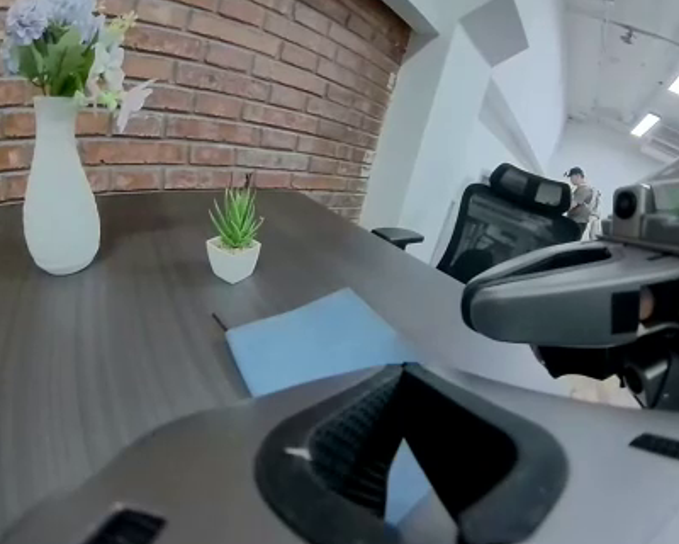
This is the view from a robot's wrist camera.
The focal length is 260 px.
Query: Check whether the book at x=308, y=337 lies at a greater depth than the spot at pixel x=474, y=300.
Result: Yes
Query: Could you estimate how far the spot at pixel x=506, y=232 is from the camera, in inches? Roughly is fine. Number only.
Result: 36
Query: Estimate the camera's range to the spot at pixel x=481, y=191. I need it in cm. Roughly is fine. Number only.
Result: 98
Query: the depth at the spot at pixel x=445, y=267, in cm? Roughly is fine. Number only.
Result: 102
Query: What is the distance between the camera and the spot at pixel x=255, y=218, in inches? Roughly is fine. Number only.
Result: 22
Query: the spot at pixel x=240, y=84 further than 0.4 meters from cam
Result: Yes
